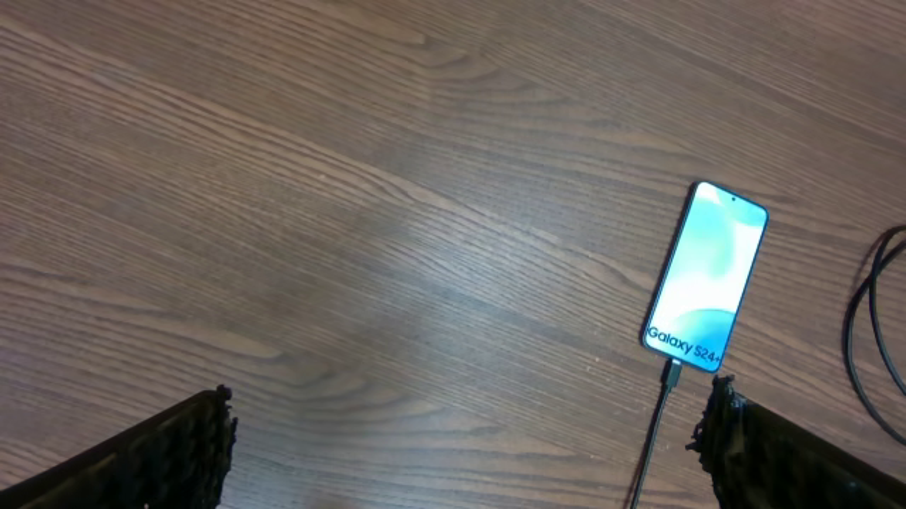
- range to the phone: 40 centimetres.
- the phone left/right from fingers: 22 centimetres to the right.
